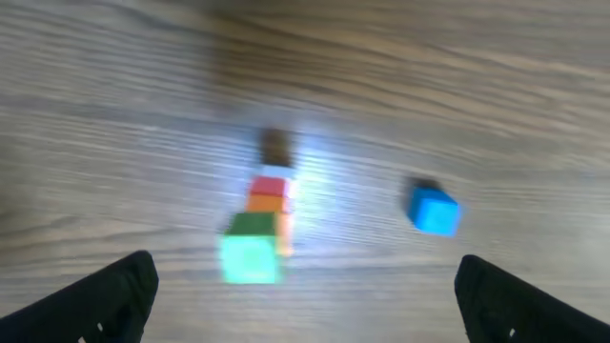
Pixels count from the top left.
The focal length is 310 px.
**Which direction, left or right, must x grow across the image so that the blue cube located at (435, 211) gets a smaller x than the green cube located at (249, 256)?**
left

**Is the green cube located at (249, 256)'s pixel column index in the image lower than the blue cube located at (435, 211)'s?**
yes

